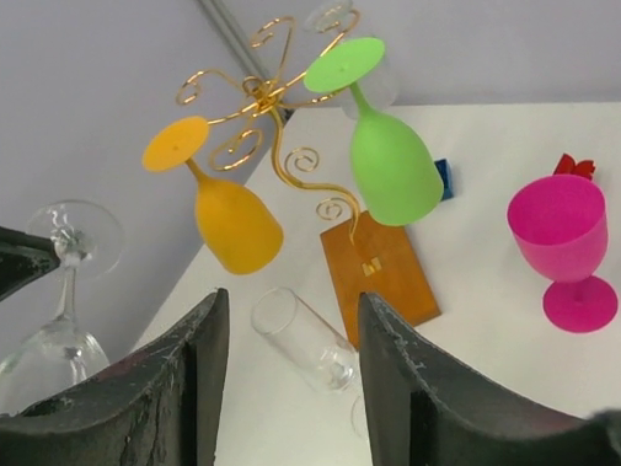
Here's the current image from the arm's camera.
**Quick one: pixel (110,391) or pixel (271,276), which is farther out from the camera?**
pixel (271,276)

**What's the depth to pixel (572,231), in cm? Number only.**
50.5

**Could you estimate how far pixel (38,240) is from the camera, in cm? Number only.**
36.5

**Of the two, pixel (354,167) and pixel (458,215), which is closest to the camera?**
pixel (354,167)

**Give the depth of pixel (160,362) relative to the camera. Report lengths in cm. Number only.**
9.2

**I'm wondering how far pixel (110,391) is from pixel (458,215). Report lengths in cm. Number only.**
70.6

